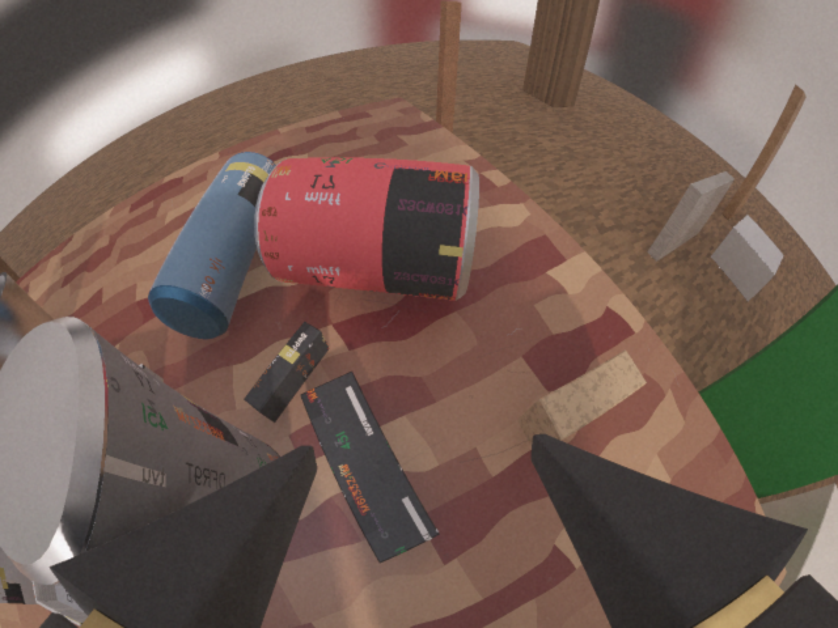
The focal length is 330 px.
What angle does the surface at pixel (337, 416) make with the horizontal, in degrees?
0

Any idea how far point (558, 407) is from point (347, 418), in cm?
9.3

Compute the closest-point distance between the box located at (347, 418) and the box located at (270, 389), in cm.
0.8

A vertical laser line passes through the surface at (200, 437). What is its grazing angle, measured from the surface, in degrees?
0

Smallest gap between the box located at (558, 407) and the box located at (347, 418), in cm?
6.0

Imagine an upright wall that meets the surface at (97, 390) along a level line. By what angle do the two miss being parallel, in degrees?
44

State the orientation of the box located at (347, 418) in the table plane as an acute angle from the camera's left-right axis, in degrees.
62

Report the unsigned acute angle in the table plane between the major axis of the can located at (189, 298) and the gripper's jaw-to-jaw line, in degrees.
87

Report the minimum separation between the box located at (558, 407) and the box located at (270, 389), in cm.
10.6

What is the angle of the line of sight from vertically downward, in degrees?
32

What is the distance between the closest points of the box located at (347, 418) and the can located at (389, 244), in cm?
4.3

